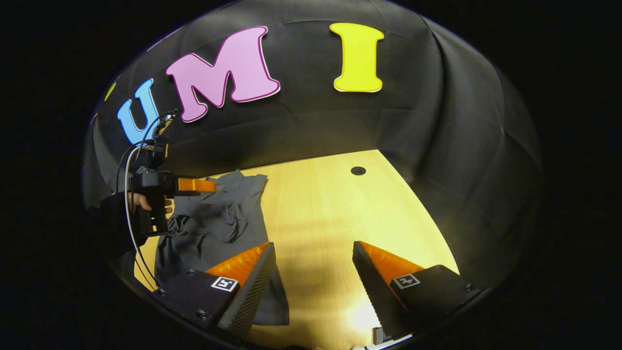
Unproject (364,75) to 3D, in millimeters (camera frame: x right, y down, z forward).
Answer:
(167, -376, 376)

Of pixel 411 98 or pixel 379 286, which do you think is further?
pixel 411 98

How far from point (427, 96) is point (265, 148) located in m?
0.734

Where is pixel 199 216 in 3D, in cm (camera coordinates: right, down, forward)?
(-40.6, 15.2, 44.5)

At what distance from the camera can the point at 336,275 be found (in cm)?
26.4

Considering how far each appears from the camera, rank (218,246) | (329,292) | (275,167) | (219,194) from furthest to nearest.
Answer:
(275,167) > (219,194) > (218,246) > (329,292)

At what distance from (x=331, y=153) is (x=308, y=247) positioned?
18.31 inches

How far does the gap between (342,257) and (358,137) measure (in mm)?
515

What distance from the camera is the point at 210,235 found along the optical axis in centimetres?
37.1

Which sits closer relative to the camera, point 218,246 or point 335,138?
point 218,246

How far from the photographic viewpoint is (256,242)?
1.121 ft

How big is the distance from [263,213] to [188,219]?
1.080 ft

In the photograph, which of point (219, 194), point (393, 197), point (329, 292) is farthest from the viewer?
point (219, 194)

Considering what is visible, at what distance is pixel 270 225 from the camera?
40.2 centimetres

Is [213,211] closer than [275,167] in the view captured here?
Yes

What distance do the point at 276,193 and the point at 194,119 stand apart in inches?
17.30

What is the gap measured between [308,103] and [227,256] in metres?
0.560

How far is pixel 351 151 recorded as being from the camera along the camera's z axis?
674 millimetres

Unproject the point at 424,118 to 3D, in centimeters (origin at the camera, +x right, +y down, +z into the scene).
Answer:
(50.1, -30.5, 50.9)

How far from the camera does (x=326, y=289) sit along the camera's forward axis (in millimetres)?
237

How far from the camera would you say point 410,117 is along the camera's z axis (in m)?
0.527

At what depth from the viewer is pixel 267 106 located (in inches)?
17.38

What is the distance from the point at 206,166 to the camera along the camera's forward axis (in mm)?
609
